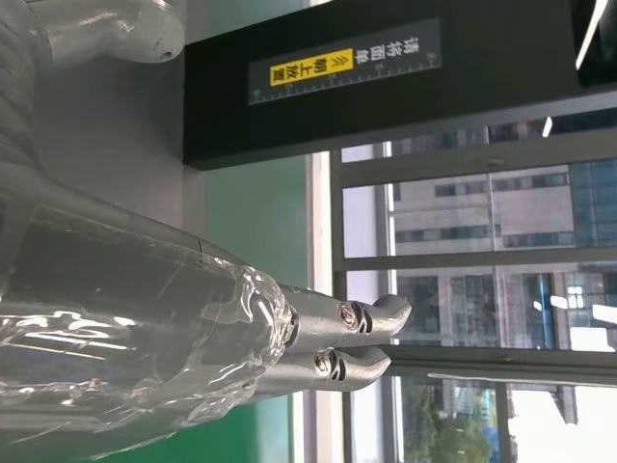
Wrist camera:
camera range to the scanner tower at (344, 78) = 15.5 inches
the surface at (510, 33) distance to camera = 13.3 inches
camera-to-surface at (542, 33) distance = 12.9 inches
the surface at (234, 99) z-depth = 17.6 inches
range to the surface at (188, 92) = 18.8 inches
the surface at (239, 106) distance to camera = 17.5 inches
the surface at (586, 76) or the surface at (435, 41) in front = the surface at (586, 76)
